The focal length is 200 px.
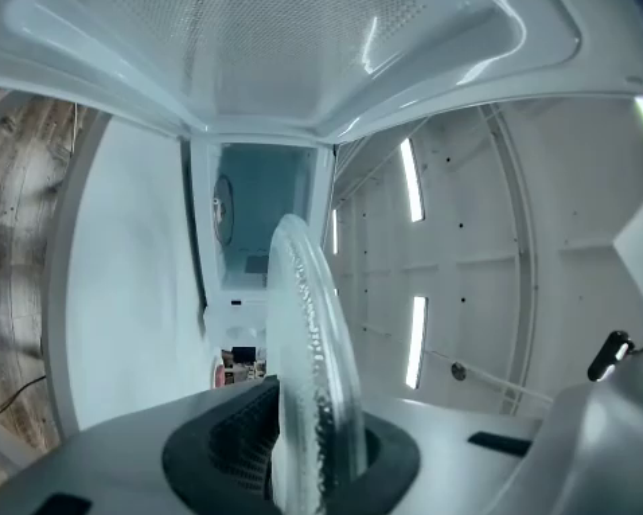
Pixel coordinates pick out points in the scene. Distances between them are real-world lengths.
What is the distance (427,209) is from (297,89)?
146.66 inches

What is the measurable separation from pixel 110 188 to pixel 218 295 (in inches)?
11.13

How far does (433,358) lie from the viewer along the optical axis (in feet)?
9.198

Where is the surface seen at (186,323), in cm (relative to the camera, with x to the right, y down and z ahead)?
(-24.2, 11.8, 30.4)

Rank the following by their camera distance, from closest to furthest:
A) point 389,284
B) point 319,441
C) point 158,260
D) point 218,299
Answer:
point 319,441
point 158,260
point 218,299
point 389,284

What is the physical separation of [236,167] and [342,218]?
5196 millimetres

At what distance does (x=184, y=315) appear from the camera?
302 millimetres

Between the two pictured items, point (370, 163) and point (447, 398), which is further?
point (370, 163)

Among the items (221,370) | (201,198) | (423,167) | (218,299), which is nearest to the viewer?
(201,198)

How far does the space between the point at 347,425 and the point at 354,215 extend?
562.4cm

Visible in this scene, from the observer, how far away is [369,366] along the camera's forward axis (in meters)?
4.203

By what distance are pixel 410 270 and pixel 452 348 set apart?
1.509 meters

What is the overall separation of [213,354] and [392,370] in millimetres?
3974

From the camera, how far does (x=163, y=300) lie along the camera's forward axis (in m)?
0.228

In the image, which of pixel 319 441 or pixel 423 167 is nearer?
pixel 319 441

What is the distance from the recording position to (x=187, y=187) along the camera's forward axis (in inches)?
11.73

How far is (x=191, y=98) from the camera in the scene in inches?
5.68

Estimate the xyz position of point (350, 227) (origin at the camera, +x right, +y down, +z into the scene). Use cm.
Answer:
(77.7, -79.2, 548.9)

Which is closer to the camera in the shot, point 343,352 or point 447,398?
point 343,352

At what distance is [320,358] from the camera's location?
0.244 ft

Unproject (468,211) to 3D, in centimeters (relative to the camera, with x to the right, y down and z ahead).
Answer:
(205.2, -65.1, 259.2)

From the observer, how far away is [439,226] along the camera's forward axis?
10.178 feet

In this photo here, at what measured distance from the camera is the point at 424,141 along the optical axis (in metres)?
3.224
